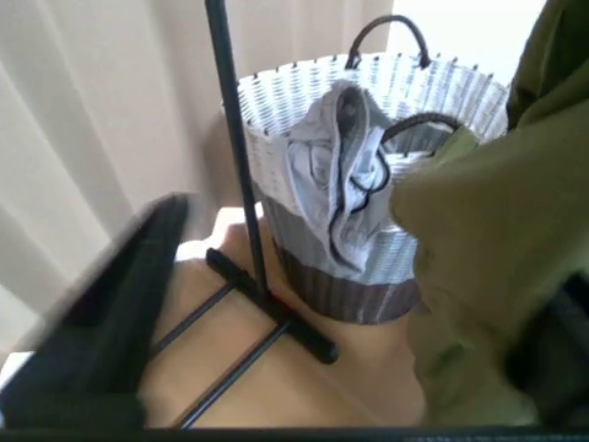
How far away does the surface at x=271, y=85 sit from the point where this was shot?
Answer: Roughly 733 mm.
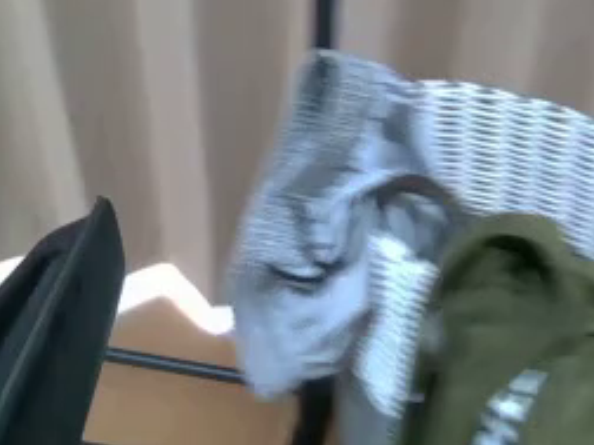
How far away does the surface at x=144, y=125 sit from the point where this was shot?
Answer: Roughly 977 mm.
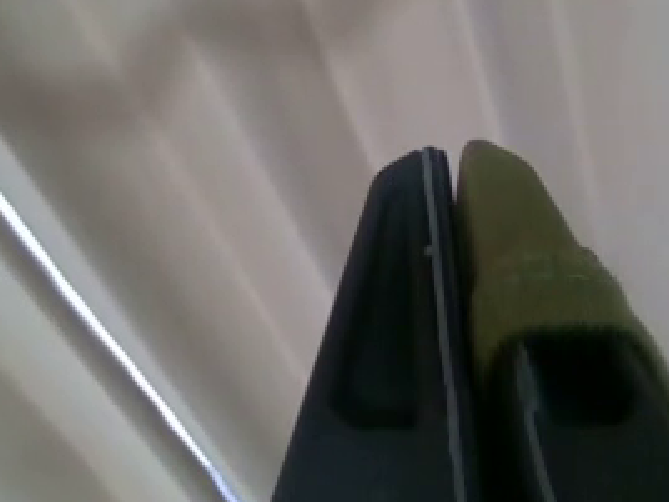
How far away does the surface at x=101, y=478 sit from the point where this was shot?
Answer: Roughly 904 mm.
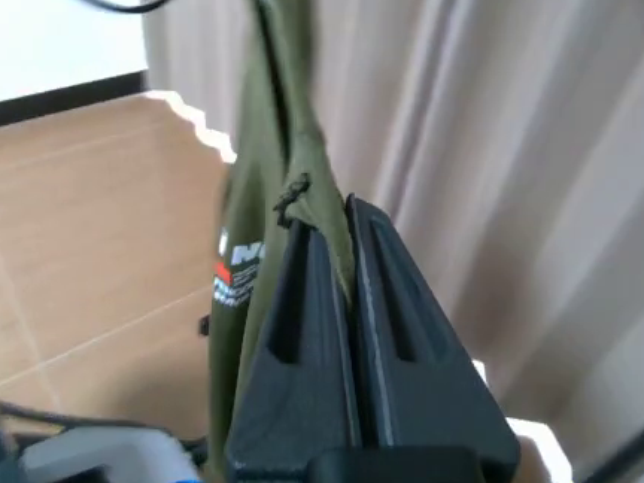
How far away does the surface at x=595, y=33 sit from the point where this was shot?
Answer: Roughly 623 mm.
